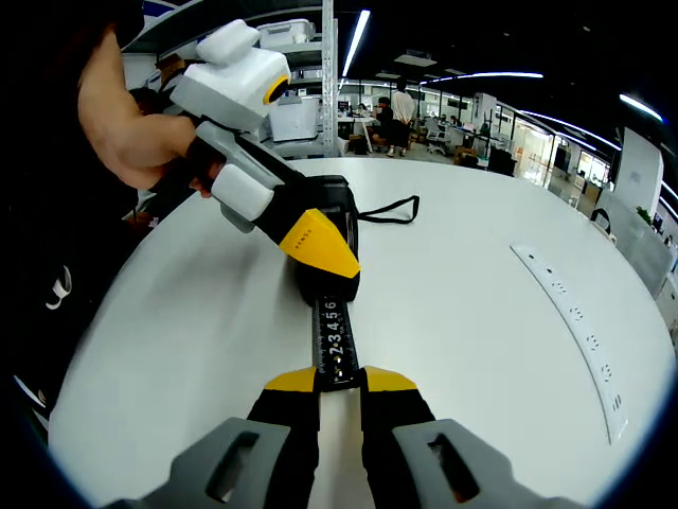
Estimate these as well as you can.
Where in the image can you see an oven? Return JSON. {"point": null}
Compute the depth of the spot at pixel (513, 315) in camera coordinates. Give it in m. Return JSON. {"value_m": 0.157}
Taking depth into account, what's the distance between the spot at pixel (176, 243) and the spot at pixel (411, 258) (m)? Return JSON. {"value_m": 0.310}
